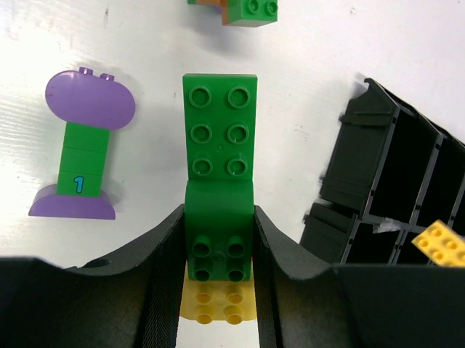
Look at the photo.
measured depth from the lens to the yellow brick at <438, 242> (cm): 26.7
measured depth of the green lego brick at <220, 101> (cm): 12.0
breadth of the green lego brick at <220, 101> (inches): 1.2
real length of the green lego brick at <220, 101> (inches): 1.8
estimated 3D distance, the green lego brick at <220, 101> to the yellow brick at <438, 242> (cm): 26.7
